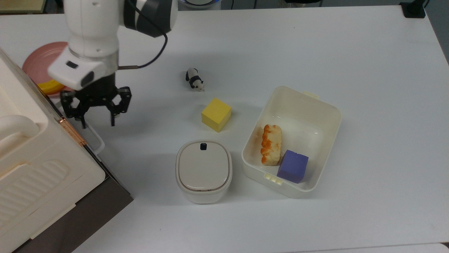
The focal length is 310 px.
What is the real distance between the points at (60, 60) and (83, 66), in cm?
4.2
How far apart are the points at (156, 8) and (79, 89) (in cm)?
19.6
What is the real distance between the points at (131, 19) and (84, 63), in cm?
11.7
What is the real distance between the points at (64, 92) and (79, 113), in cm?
5.6
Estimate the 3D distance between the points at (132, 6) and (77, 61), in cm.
13.8
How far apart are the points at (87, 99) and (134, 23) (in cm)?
19.0
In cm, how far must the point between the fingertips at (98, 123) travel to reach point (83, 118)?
4.9
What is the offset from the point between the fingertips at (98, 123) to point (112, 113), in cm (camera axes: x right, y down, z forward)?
4.2, -2.3, -2.6
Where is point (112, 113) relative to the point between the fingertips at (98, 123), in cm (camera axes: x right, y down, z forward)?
4.3, -2.3, -2.6
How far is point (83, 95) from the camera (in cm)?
64.2
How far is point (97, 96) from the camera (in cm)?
62.3
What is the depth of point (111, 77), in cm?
61.3
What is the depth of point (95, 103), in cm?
66.9
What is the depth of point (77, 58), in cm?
54.9
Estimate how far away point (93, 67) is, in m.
0.548
